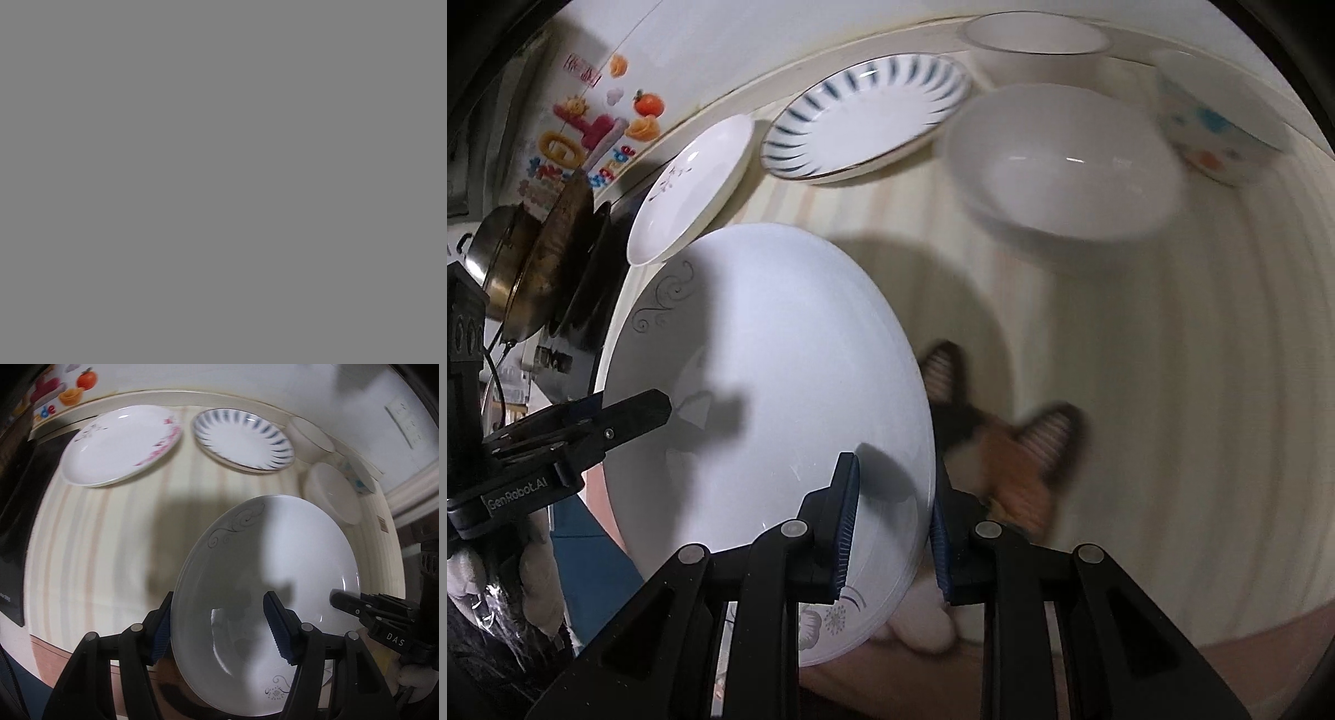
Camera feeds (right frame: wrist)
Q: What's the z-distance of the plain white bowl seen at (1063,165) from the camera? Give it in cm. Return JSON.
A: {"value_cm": 16.1}
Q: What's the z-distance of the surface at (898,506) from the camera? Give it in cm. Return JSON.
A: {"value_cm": 9.4}
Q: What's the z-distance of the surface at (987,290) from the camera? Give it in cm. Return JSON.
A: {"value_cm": 16.4}
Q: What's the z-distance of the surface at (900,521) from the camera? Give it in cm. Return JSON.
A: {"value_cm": 9.1}
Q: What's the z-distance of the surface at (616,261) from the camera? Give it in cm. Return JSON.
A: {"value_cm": 36.8}
